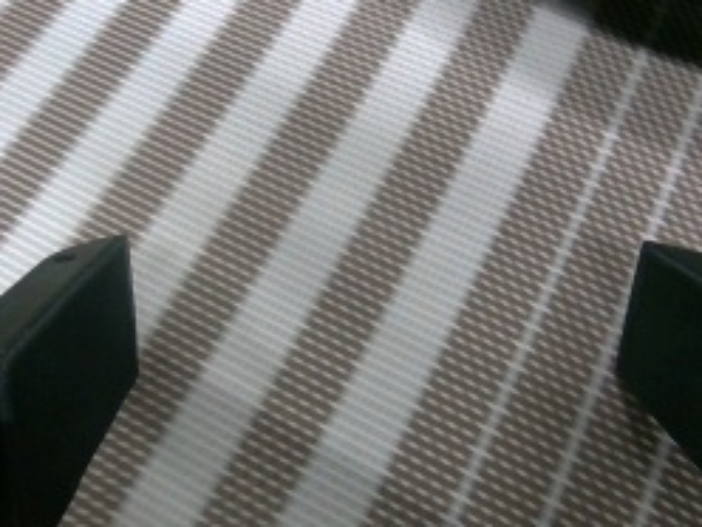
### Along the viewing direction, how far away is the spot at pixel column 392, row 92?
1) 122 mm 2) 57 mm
1)

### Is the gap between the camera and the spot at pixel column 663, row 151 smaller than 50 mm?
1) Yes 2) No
2)

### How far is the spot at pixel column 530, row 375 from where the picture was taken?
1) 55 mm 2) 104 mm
2)

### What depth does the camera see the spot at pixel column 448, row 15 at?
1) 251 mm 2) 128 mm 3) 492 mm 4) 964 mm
2)

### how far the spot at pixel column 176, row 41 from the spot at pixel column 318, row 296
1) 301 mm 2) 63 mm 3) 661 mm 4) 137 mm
2)

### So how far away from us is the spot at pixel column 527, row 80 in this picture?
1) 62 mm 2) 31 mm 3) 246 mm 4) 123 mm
4)

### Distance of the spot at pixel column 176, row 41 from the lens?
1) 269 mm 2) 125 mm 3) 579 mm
2)

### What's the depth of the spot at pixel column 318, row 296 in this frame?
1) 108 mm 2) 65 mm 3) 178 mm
1)

